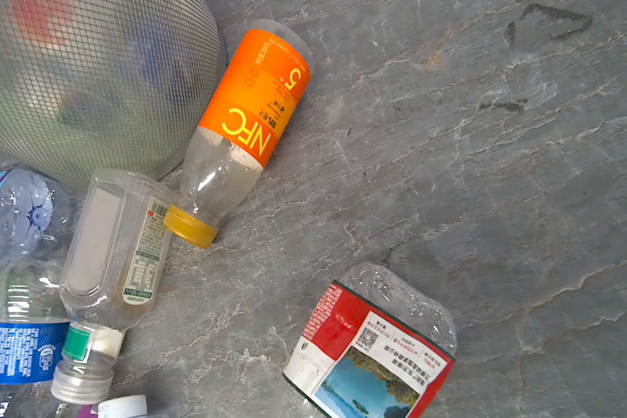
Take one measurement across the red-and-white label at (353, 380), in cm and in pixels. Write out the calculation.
Actual size ≈ 6.3 cm
Edges: (328, 416), (397, 320)
Apparent size = √((397 - 328)² + (416 - 320)²) = 118 px
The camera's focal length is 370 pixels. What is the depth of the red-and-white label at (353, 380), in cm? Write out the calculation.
Depth = focal length × actual size / apparent size = 370 × 6.3 / 118 = 19.8 cm
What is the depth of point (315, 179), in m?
0.288
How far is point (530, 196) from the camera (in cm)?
23.5
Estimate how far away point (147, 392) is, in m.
0.291
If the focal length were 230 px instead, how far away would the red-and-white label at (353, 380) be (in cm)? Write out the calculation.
Depth = focal length × actual size / apparent size = 230 × 6.3 / 118 = 12.3 cm
